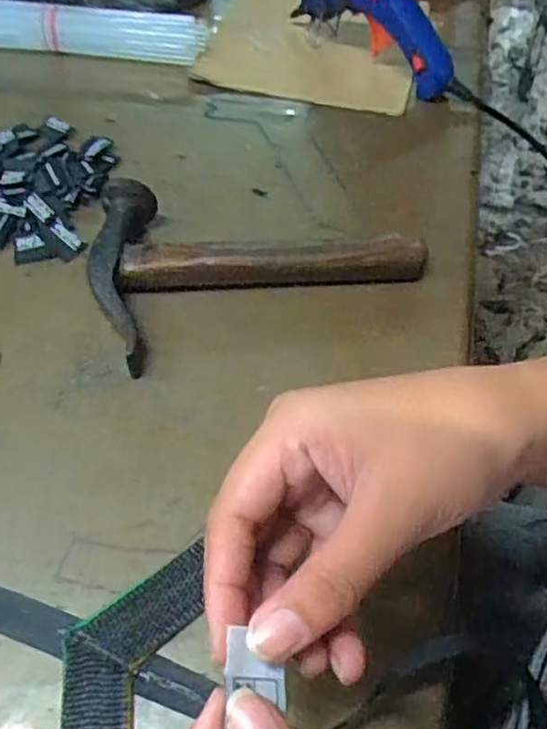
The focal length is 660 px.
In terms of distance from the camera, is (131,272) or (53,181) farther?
(53,181)

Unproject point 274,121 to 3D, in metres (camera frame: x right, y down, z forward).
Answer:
(0.001, -0.171, 0.475)

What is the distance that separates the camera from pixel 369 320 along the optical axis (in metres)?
0.367

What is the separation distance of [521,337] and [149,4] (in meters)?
0.485

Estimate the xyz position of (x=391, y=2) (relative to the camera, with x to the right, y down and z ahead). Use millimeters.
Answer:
(81, -250, 472)

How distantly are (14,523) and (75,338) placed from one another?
107 millimetres

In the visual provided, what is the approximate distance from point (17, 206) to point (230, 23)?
0.854ft

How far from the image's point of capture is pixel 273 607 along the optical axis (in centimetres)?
18.6

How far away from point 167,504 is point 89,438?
0.177 ft

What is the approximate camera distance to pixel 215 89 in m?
0.501

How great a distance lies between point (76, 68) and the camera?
52.5 centimetres

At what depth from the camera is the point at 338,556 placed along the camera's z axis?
0.618 ft

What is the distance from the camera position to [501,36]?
561 millimetres

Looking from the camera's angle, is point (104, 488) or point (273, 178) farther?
point (273, 178)

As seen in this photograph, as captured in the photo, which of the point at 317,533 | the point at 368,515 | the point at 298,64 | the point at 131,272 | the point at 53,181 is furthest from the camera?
the point at 298,64

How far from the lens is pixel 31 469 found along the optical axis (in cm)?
31.0

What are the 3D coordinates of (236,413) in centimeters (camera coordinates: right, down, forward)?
(-1.9, 2.5, 32.9)

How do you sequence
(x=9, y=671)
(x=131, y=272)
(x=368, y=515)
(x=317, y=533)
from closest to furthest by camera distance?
(x=368, y=515), (x=317, y=533), (x=9, y=671), (x=131, y=272)

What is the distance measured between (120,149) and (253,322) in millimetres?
176

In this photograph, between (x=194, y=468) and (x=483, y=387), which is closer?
(x=483, y=387)

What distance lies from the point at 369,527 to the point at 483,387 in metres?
0.058

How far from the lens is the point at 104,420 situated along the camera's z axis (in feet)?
1.069

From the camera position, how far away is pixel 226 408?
331 mm
